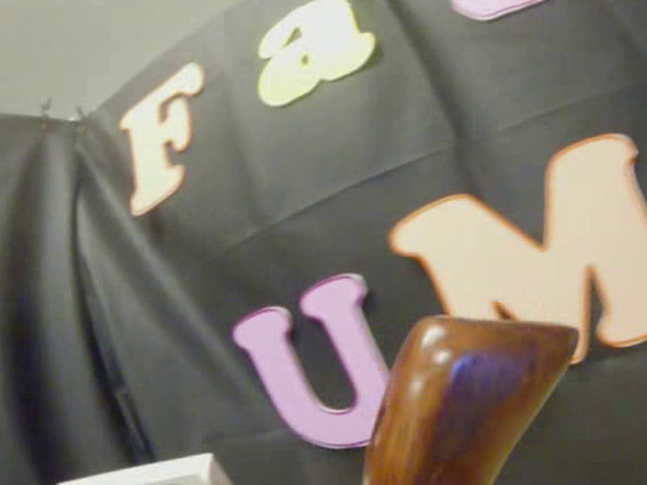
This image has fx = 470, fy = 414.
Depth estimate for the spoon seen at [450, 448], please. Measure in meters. Roughly 0.063 m
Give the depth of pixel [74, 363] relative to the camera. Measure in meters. Roughly 0.801 m
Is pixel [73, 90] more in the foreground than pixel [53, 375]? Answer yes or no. No
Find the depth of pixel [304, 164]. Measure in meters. Roughly 0.778 m
